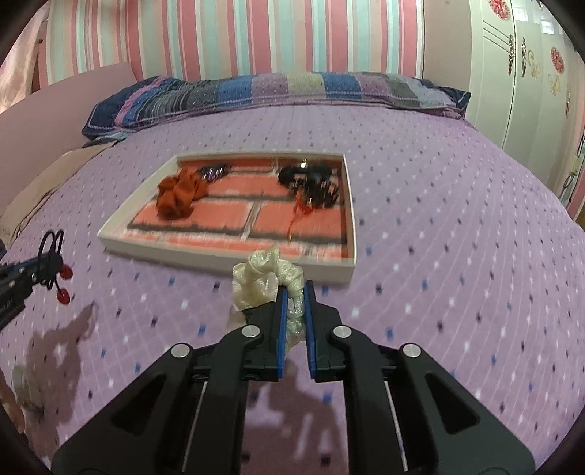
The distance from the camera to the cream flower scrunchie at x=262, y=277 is 12 cm.
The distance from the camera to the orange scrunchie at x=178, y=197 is 28 cm.
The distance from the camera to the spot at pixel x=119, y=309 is 18 cm.
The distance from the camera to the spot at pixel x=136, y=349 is 15 cm.
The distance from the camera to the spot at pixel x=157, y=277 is 22 cm.
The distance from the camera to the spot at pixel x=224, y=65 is 125 cm.
